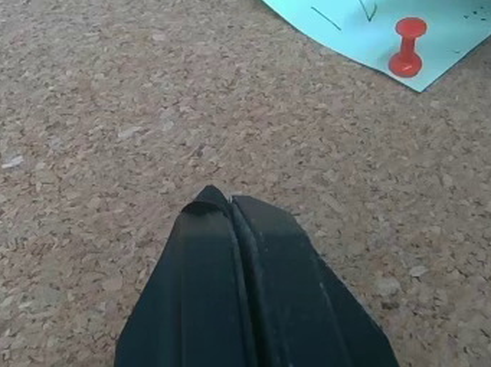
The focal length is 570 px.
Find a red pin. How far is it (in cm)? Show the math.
Position in the image: (406, 48)
Edges: (404, 76), (411, 18)
Size in pixels = √((411 − 404)² + (76 − 18)²) = 58 px
Physical size ≈ 1.4 cm
Depth = focal length × physical size ÷ size in pixels = 570 × 1.4 ÷ 58 = 13.8 cm
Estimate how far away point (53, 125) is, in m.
0.13
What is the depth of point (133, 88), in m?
0.14
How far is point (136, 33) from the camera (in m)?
0.15
